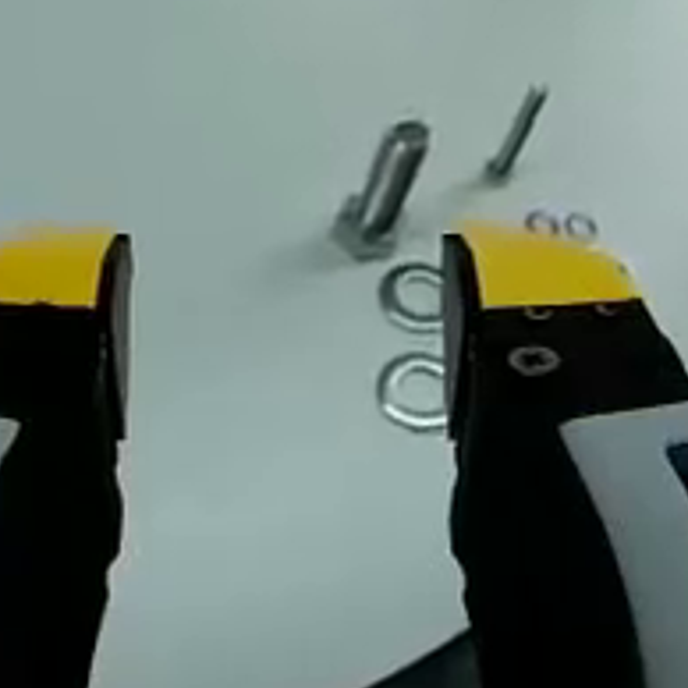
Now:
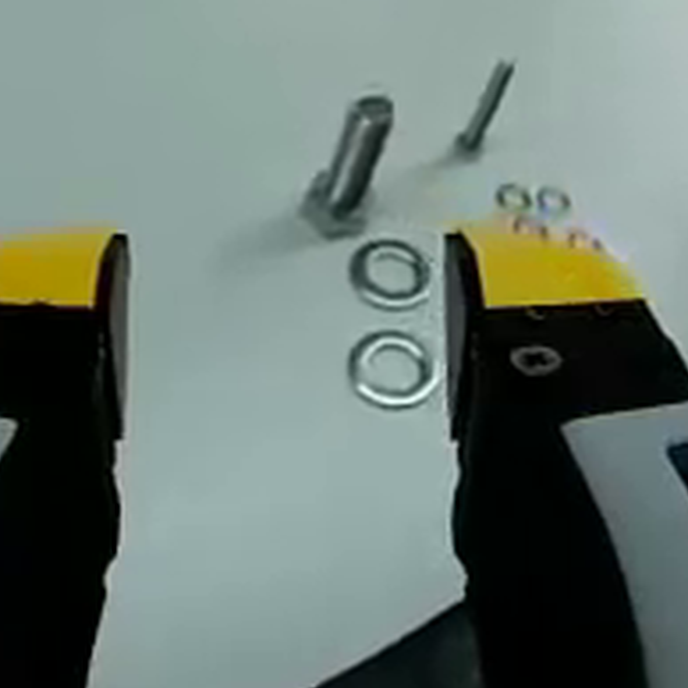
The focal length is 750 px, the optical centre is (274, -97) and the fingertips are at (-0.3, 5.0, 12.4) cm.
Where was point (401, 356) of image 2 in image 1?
[429, 378]
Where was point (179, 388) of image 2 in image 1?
[195, 400]
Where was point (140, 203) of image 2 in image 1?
[164, 218]
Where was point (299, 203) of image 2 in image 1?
[330, 226]
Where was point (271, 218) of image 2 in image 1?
[301, 239]
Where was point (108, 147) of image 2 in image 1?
[132, 162]
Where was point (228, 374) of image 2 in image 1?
[250, 389]
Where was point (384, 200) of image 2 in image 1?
[416, 223]
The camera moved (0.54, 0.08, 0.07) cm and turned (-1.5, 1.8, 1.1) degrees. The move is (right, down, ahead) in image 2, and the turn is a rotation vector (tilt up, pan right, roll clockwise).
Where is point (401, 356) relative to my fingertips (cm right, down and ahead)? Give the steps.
In image 1: (429, 378)
Lens distortion: too large to triangulate
Depth: about 25.4 cm
Right of the camera: about 5.0 cm
Down from the camera: about 17.9 cm
From the fingertips = (right, down, depth) - fingertips = (5.0, 17.9, 25.4) - (-0.3, 5.0, 12.4) = (5.3, 12.9, 13.0) cm
Between the fingers? no
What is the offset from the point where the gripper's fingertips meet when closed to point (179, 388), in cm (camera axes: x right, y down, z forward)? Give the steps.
In image 1: (195, 400)
Lens distortion: too large to triangulate
Depth: about 22.8 cm
Right of the camera: about -3.4 cm
Down from the camera: about 17.5 cm
From the fingertips = (right, down, depth) - fingertips = (-3.4, 17.5, 22.8) - (-0.3, 5.0, 12.4) = (-3.1, 12.5, 10.4) cm
Between the fingers? no
